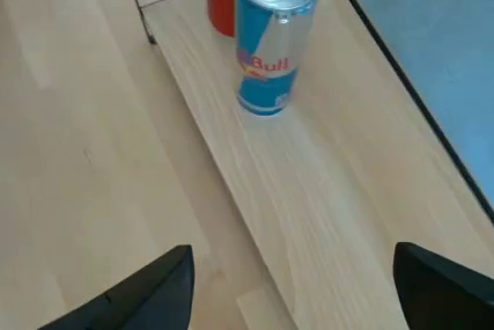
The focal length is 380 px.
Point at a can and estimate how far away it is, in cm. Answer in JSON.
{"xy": [273, 17], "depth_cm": 23.1}
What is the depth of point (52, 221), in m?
0.356
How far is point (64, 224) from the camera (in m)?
0.357
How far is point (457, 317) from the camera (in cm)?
7.6
